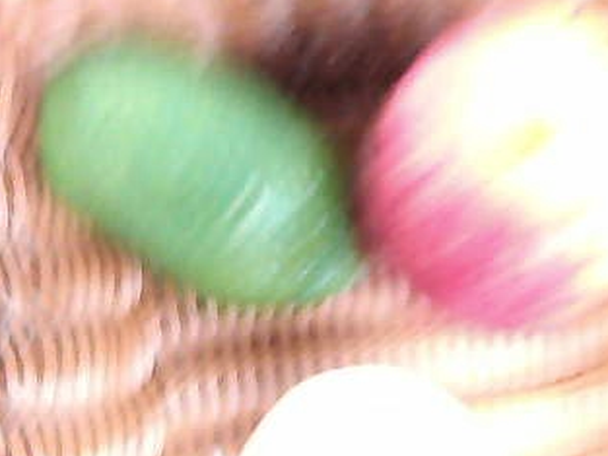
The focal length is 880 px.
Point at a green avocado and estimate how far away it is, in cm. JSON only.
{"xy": [171, 148], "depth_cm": 19.6}
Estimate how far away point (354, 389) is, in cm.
11.6
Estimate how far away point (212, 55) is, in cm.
23.5
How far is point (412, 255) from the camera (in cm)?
19.4
